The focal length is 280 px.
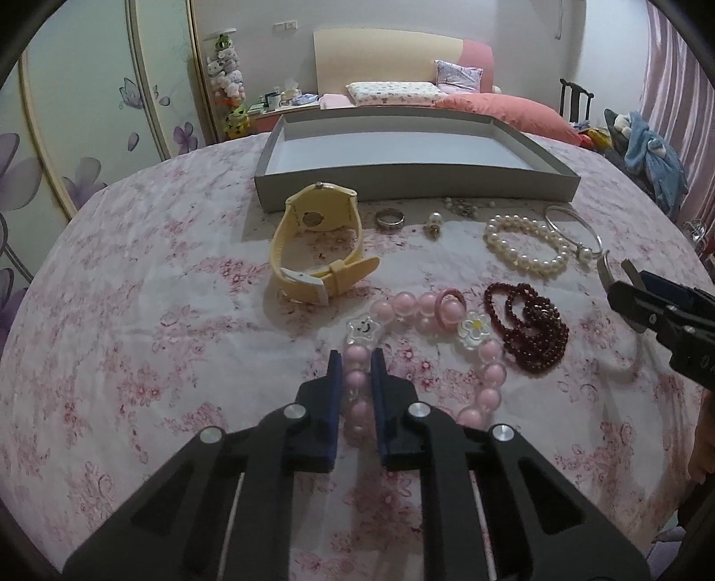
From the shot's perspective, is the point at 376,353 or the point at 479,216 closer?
the point at 376,353

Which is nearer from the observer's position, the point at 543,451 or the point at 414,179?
the point at 543,451

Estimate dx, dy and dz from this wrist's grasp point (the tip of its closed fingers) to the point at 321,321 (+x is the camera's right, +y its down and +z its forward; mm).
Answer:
(-19, -19, 14)

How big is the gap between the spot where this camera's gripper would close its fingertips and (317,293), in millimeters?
41

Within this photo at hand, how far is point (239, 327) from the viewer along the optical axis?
0.468 feet

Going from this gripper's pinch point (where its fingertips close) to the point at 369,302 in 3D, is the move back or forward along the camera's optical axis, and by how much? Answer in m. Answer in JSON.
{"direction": "forward", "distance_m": 0.021}

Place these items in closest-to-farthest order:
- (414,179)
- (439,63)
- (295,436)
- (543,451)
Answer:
(295,436) < (543,451) < (414,179) < (439,63)

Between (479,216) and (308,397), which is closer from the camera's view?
(308,397)

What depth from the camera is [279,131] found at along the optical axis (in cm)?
29.1

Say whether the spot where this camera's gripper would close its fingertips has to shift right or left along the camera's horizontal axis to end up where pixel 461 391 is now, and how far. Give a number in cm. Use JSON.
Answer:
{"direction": "right", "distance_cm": 4.9}

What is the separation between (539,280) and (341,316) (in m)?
0.136

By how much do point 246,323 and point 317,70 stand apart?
2124mm

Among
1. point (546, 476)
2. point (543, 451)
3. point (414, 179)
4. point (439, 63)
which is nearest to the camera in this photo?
point (546, 476)

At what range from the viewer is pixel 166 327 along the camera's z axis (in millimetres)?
142

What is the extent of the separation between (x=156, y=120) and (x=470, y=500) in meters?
1.655

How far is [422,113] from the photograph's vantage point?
32.7 centimetres

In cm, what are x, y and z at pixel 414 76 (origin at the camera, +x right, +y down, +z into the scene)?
(44.0, -165.3, 160.0)

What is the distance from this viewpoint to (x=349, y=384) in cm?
11.5

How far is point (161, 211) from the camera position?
23.3 cm

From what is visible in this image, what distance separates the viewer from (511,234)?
7.47 inches

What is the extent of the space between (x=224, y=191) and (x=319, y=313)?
187 millimetres

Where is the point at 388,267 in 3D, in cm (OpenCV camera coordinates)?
(1.9, -1.5, 16.9)

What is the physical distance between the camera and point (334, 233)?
19.0 centimetres

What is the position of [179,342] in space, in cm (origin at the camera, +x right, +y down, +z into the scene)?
(-10.4, 3.0, 13.6)

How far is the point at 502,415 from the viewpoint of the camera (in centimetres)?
10.7

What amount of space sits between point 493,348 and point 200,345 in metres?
0.156

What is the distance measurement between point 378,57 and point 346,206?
2.119 metres
